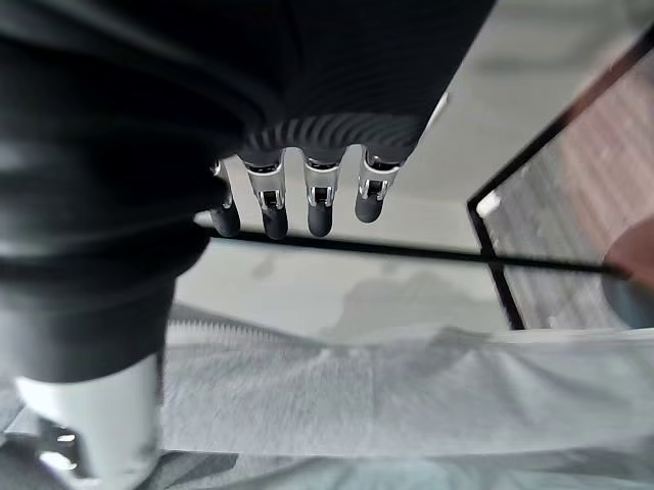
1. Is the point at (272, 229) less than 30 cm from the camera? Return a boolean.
true
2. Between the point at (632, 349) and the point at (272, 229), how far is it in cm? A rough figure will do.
24
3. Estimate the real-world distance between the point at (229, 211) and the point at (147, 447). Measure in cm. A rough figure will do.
12
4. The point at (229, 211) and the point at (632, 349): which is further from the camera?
point at (632, 349)
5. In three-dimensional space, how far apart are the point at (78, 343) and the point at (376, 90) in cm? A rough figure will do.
8
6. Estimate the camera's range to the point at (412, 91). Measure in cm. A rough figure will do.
7
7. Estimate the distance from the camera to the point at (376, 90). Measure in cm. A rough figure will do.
7
